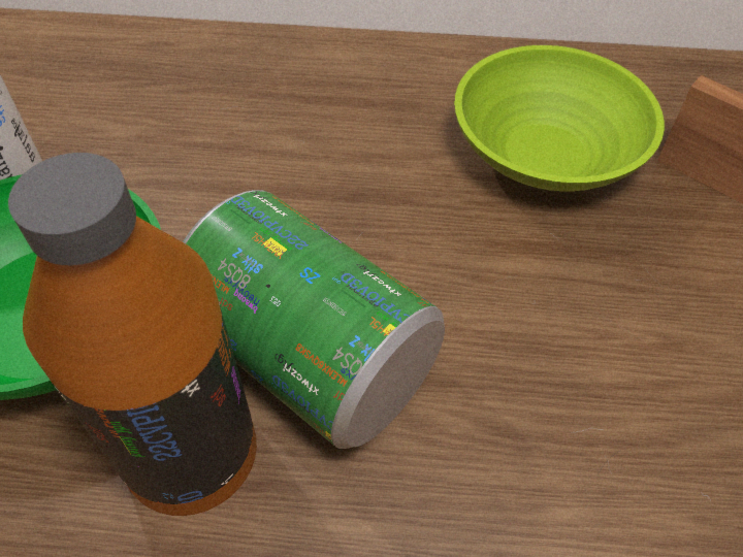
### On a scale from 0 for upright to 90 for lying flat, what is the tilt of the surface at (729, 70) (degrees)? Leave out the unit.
90

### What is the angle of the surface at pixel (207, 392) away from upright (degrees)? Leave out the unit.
0

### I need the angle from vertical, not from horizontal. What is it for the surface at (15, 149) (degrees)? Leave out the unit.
0

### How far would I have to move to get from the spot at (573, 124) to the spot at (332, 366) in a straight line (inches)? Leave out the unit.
10.3

